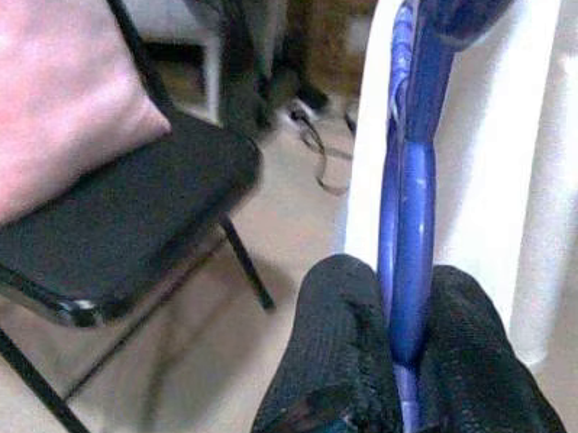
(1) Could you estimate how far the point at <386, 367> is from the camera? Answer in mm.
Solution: Estimated at 68 millimeters.
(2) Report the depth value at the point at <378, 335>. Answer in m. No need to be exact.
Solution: 0.07 meters.
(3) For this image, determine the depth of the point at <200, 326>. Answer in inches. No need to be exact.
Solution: Its depth is about 41 inches.
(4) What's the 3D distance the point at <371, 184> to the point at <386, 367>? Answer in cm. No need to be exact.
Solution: It's about 5 centimeters.
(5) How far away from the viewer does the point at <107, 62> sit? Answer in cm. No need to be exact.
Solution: Roughly 77 centimeters from the viewpoint.
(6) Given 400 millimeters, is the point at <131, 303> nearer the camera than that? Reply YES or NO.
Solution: NO
